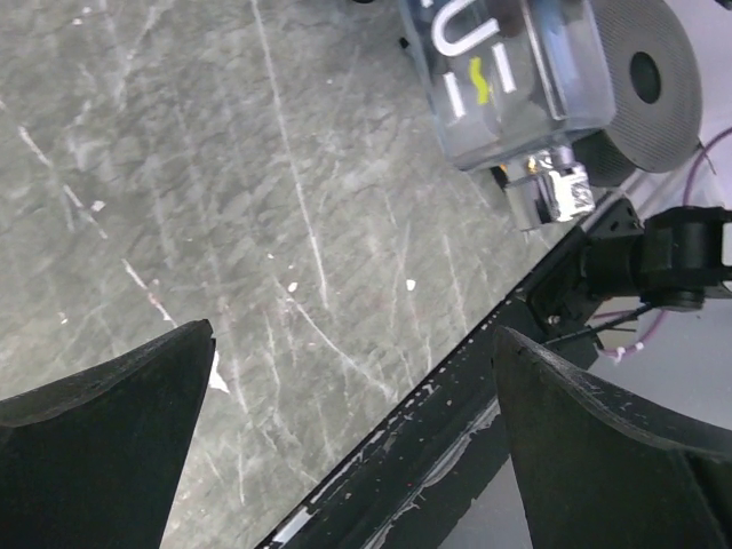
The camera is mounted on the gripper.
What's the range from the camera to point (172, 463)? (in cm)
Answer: 12.0 cm
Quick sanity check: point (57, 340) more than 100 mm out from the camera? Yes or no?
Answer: yes
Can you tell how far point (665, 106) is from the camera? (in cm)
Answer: 51.4 cm
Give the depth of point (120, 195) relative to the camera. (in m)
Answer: 0.330 m
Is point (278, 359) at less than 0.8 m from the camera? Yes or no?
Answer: yes
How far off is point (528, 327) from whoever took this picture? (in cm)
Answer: 48.5 cm
